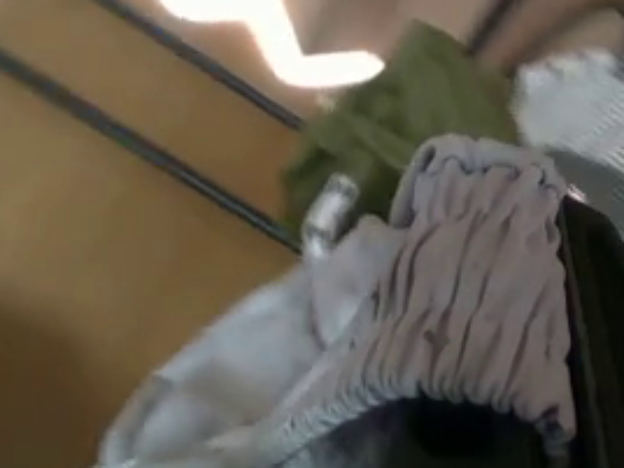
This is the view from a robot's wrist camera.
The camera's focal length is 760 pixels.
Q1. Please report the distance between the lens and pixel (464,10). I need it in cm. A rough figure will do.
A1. 95 centimeters

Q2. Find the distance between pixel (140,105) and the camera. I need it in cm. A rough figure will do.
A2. 95 centimeters

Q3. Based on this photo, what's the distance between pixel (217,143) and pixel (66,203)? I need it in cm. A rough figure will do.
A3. 18 centimeters

